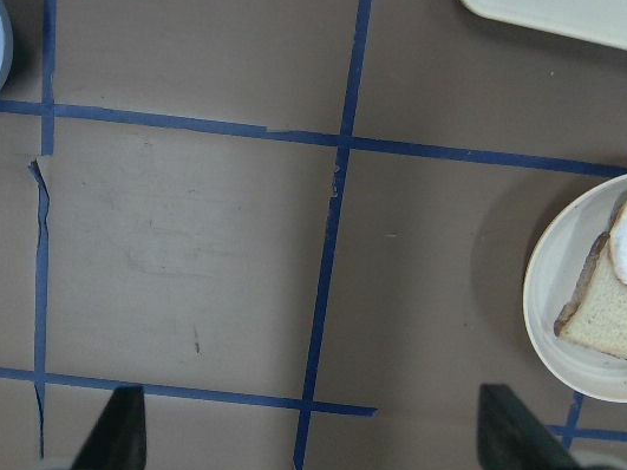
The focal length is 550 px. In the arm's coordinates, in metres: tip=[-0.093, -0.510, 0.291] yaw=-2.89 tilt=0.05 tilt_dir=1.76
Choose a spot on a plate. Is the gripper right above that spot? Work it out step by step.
Plate: pixel (603, 377)
Spot straight below the gripper: (282, 212)
Error right in the picture ≈ 0.276 m
Error up in the picture ≈ -0.149 m
Picture right, in the arm's axes = (cos(yaw), sin(yaw)) = (cos(-2.89), sin(-2.89)) = (-0.969, -0.249)
Picture up, in the arm's axes = (-sin(yaw), cos(yaw)) = (0.249, -0.969)
Move = error right · picture right + error up · picture up = 0.276 · (-0.969, -0.249) + (-0.149) · (0.249, -0.969) = (-0.305, 0.076) m
Goal = tip + move = (-0.093, -0.510) + (-0.305, 0.076) = (-0.398, -0.434) m
Length of the move = √((-0.305)² + 0.076²) = 0.314 m
Lined up (within 0.02 m)? 0.314 ≥ 0.02, so no
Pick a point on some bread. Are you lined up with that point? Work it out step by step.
Bread: pixel (598, 319)
Spot straight below the gripper: (282, 212)
Error right in the picture ≈ 0.260 m
Error up in the picture ≈ -0.093 m
Picture right, in the arm's axes = (cos(yaw), sin(yaw)) = (cos(-2.89), sin(-2.89)) = (-0.969, -0.249)
Picture up, in the arm's axes = (-sin(yaw), cos(yaw)) = (0.249, -0.969)
Move = error right · picture right + error up · picture up = 0.260 · (-0.969, -0.249) + (-0.093) · (0.249, -0.969) = (-0.275, 0.025) m
Goal = tip + move = (-0.093, -0.510) + (-0.275, 0.025) = (-0.368, -0.485) m
Length of the move = √((-0.275)² + 0.025²) = 0.276 m
Lined up (within 0.02 m)? 0.276 ≥ 0.02, so no
